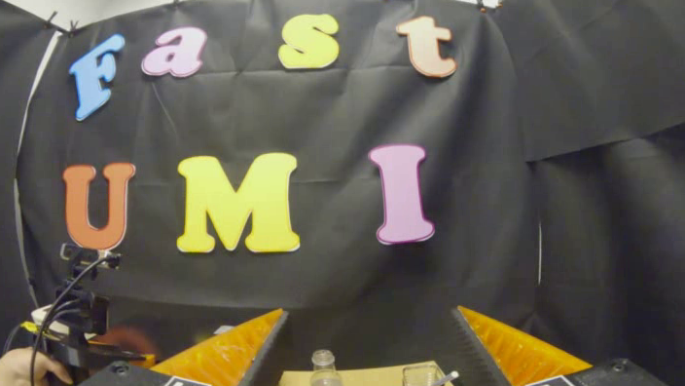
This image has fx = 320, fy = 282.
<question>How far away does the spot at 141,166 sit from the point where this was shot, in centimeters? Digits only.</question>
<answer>80.0</answer>
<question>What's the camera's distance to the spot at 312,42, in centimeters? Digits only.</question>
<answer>92.0</answer>
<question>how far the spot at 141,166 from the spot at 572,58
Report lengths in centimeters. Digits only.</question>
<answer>129.0</answer>
